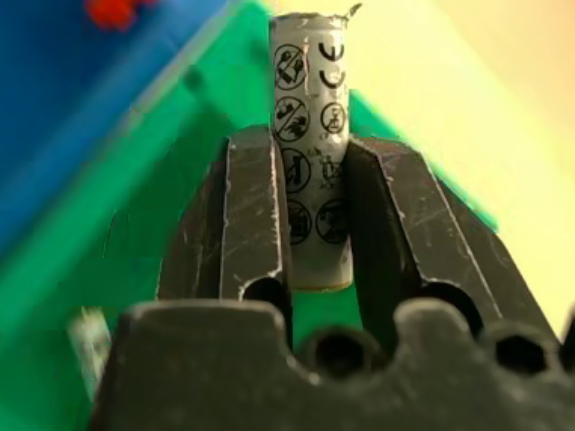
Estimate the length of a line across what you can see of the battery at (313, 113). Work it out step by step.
Physical size ≈ 4.8 cm
Edge pixels: (313, 12), (313, 290)
Size in pixels = 290 - 12 = 278 px
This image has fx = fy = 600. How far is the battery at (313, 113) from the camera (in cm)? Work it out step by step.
Depth = focal length · physical size / size in pixels = 600 · 4.8 / 278 = 10.4 cm
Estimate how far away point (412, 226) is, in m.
0.071
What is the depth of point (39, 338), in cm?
19.7
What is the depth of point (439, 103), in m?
0.318
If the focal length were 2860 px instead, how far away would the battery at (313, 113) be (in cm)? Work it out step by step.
Depth = focal length · physical size / size in pixels = 2860 · 4.8 / 278 = 49.4 cm
